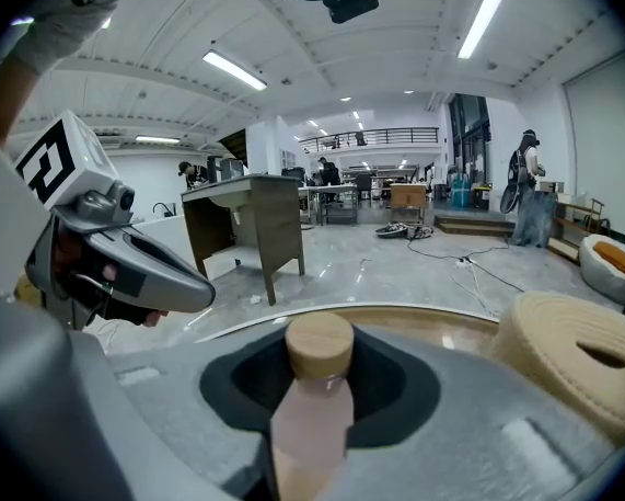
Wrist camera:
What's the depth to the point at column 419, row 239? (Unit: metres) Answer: 2.02 m
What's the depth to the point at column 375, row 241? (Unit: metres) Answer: 2.11 m
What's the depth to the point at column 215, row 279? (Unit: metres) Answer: 1.44 m
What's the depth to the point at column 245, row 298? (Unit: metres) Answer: 1.12 m
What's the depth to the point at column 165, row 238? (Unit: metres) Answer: 1.61 m
